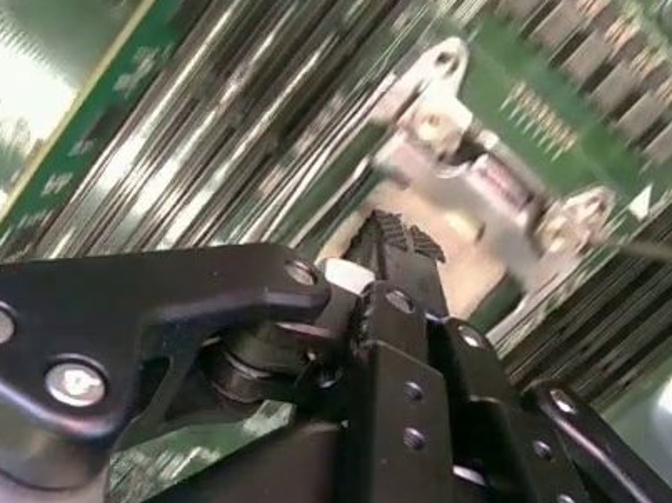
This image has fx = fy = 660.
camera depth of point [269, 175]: 16.3 cm
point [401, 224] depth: 15.3 cm
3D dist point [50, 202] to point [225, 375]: 7.0 cm
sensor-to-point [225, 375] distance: 10.5 cm
